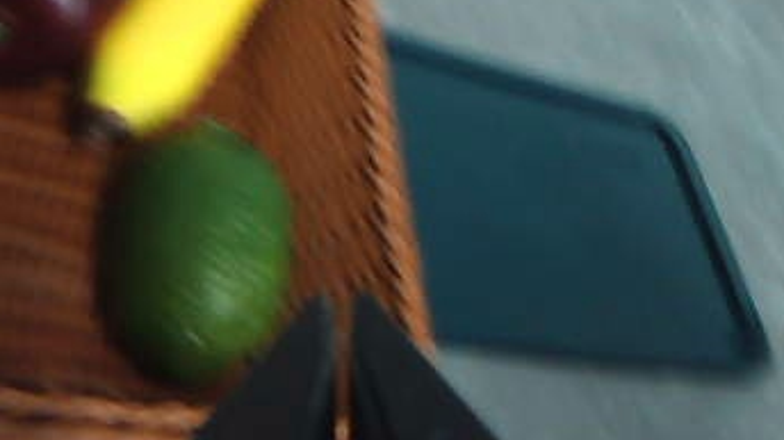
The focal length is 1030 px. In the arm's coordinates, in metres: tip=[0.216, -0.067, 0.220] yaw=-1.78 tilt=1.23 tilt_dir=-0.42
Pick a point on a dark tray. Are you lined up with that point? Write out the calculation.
Dark tray: pixel (566, 240)
Where the gripper would land if it went straight down: below the picture
Error right in the picture: about 0.231 m
Error up in the picture: about 0.233 m
Picture right, in the arm's axes = (cos(yaw), sin(yaw)) = (cos(-1.78), sin(-1.78)) = (-0.208, -0.978)
Picture up, in the arm's axes = (-sin(yaw), cos(yaw)) = (0.978, -0.208)
Move = error right * picture right + error up * picture up = 0.231 * (-0.208, -0.978) + 0.233 * (0.978, -0.208) = (0.180, -0.274) m
Target = tip + move = (0.216, -0.067) + (0.180, -0.274) = (0.396, -0.341) m
Length of the move = sqrt(0.180^2 + (-0.274)^2) = 0.328 m
Lined up (within 0.02 m)? 0.328 >= 0.02, so no
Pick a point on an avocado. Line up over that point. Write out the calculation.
Avocado: pixel (194, 251)
Where the gripper would land if it went straight down: below the picture
Error right in the picture: about 0.029 m
Error up in the picture: about 0.114 m
Picture right, in the arm's axes = (cos(yaw), sin(yaw)) = (cos(-1.78), sin(-1.78)) = (-0.208, -0.978)
Picture up, in the arm's axes = (-sin(yaw), cos(yaw)) = (0.978, -0.208)
Move = error right * picture right + error up * picture up = 0.029 * (-0.208, -0.978) + 0.114 * (0.978, -0.208) = (0.105, -0.052) m
Target = tip + move = (0.216, -0.067) + (0.105, -0.052) = (0.321, -0.119) m
Length of the move = sqrt(0.105^2 + (-0.052)^2) = 0.117 m
Lined up before the move (within 0.02 m)? 0.117 >= 0.02, so no
